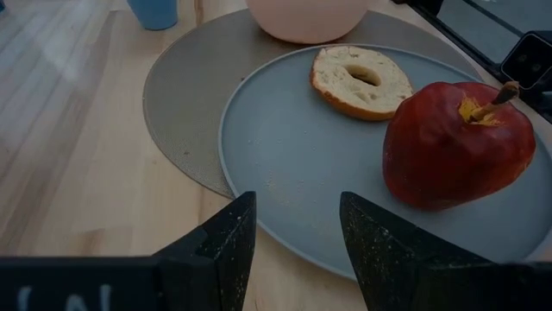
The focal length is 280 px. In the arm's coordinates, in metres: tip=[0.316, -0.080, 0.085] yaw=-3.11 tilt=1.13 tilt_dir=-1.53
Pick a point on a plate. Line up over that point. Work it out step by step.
Plate: pixel (328, 155)
Spot straight below the gripper: (296, 291)
Gap right in the picture ≈ 0.031 m
Gap up in the picture ≈ 0.105 m
Picture right, in the arm's axes = (cos(yaw), sin(yaw)) = (cos(-3.11), sin(-3.11)) = (-1.000, -0.032)
Picture up, in the arm's axes = (-sin(yaw), cos(yaw)) = (0.032, -1.000)
Move = gap right × picture right + gap up × picture up = 0.031 × (-1.000, -0.032) + 0.105 × (0.032, -1.000) = (-0.028, -0.106) m
Goal = tip + move = (0.316, -0.080) + (-0.028, -0.106) = (0.288, -0.186) m
Distance to move = √((-0.028)² + (-0.106)²) = 0.110 m
Lined up before moving (within 0.02 m)? 0.110 ≥ 0.02, so no
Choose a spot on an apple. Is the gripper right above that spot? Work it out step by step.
Apple: pixel (453, 147)
Spot straight below the gripper: (296, 291)
Gap right in the picture ≈ 0.082 m
Gap up in the picture ≈ 0.043 m
Picture right, in the arm's axes = (cos(yaw), sin(yaw)) = (cos(-3.11), sin(-3.11)) = (-1.000, -0.032)
Picture up, in the arm's axes = (-sin(yaw), cos(yaw)) = (0.032, -1.000)
Move = gap right × picture right + gap up × picture up = 0.082 × (-1.000, -0.032) + 0.043 × (0.032, -1.000) = (-0.081, -0.046) m
Goal = tip + move = (0.316, -0.080) + (-0.081, -0.046) = (0.235, -0.126) m
Distance to move = √((-0.081)² + (-0.046)²) = 0.093 m
Lined up (within 0.02 m)? 0.093 ≥ 0.02, so no
